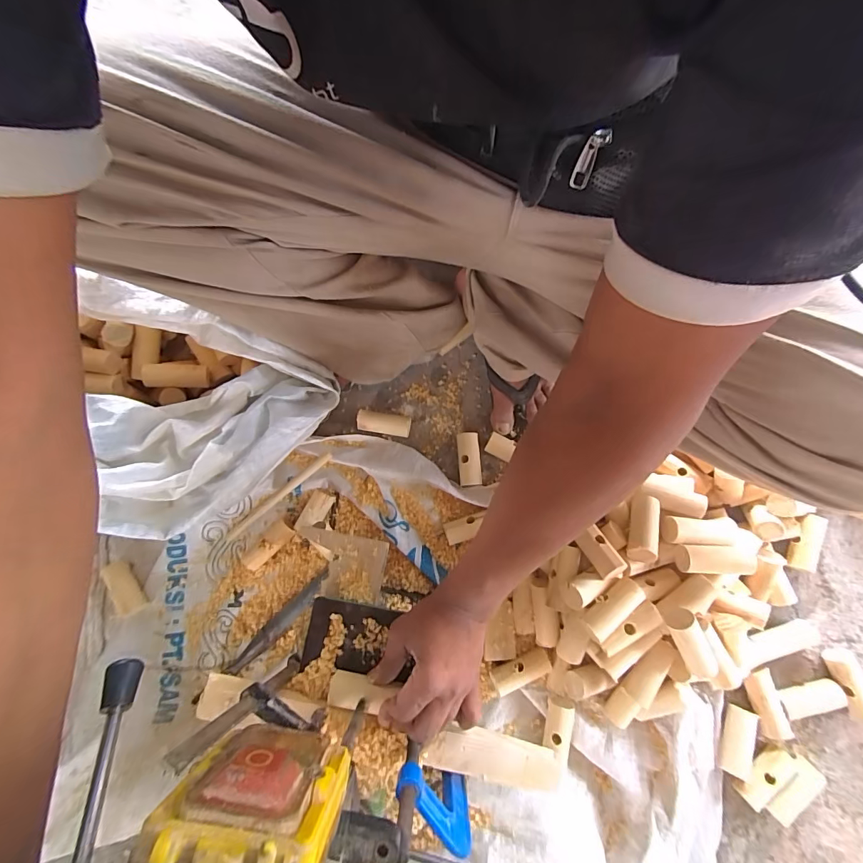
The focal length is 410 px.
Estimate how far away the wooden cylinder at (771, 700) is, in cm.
51.1
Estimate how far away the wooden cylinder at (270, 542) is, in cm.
55.6
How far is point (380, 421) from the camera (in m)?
0.578
